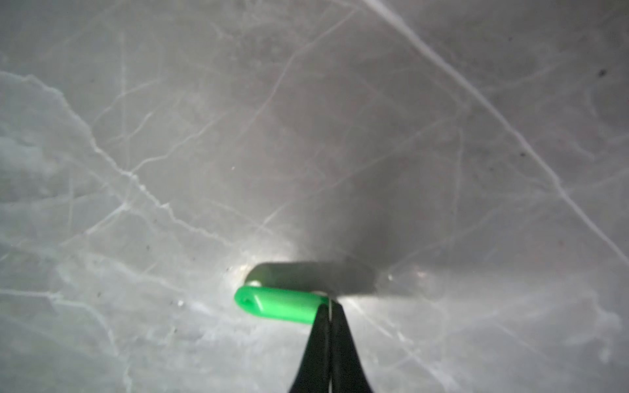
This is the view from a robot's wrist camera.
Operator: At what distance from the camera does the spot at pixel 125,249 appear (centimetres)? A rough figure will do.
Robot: 11 centimetres
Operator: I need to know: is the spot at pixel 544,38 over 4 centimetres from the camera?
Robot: Yes
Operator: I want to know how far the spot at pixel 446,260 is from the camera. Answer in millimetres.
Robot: 96 millimetres
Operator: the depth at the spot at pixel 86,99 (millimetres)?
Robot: 93 millimetres
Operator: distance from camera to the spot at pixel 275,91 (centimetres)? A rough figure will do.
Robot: 9 centimetres
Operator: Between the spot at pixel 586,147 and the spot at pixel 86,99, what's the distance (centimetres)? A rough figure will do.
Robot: 20 centimetres
